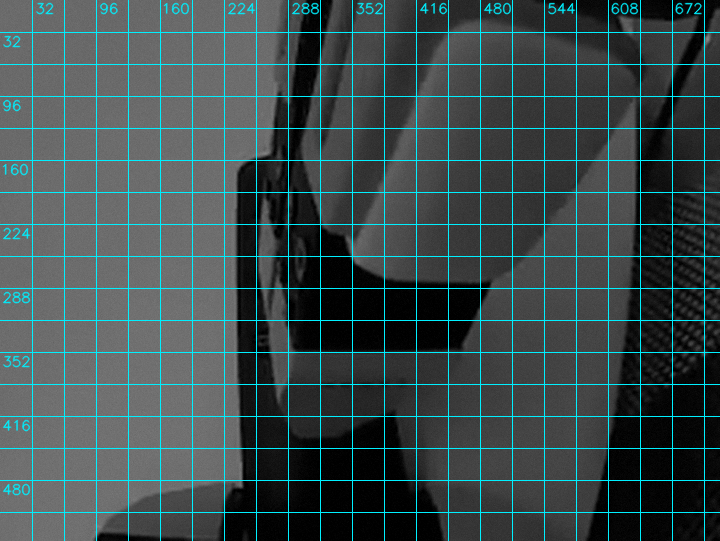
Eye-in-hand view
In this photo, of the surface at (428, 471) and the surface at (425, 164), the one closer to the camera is the surface at (425, 164).
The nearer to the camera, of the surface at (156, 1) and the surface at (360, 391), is the surface at (360, 391).
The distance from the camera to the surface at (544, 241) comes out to 6.7 inches.
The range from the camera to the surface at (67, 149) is 7.6 inches.
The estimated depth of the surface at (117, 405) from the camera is 5.5 inches.
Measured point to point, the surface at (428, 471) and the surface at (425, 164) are 4.1 inches apart.
